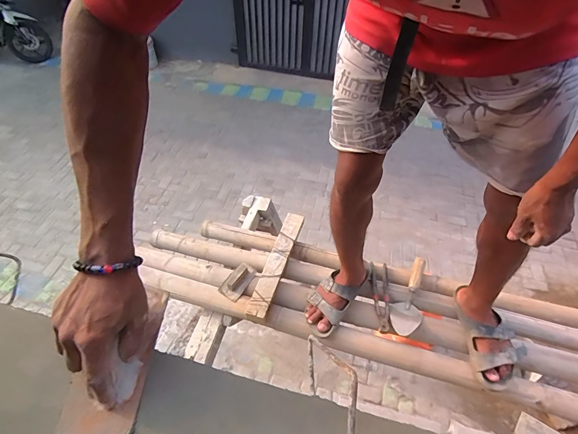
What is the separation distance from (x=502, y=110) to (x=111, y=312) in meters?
0.59

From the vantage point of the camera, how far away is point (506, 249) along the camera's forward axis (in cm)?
71.3

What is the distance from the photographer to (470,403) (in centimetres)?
218.0

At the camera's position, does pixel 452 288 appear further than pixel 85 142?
Yes

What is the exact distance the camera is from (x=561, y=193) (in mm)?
502

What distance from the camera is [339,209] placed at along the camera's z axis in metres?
0.73

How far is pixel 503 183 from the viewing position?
0.59m

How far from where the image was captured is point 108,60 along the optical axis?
312 mm

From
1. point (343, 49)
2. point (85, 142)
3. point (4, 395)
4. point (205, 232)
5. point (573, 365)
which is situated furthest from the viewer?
point (205, 232)

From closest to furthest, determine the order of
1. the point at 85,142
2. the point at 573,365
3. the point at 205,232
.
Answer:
the point at 85,142, the point at 573,365, the point at 205,232

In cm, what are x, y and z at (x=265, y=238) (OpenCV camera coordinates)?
(-7.7, 6.9, 112.1)

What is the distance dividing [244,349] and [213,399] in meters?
2.05

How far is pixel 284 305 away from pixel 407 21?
0.75m

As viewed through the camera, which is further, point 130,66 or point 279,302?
point 279,302

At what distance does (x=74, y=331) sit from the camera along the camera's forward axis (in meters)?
0.33

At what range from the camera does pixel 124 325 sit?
0.35 metres

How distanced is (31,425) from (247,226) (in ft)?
2.97

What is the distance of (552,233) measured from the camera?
524 millimetres

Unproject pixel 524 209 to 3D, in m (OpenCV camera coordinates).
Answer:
(0.372, -0.012, 0.540)

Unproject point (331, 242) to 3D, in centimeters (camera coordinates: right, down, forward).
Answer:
(33.3, 20.2, 271.0)

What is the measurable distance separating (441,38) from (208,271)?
2.714 feet

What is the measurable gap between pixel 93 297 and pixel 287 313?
672 millimetres

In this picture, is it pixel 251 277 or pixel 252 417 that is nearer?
pixel 252 417
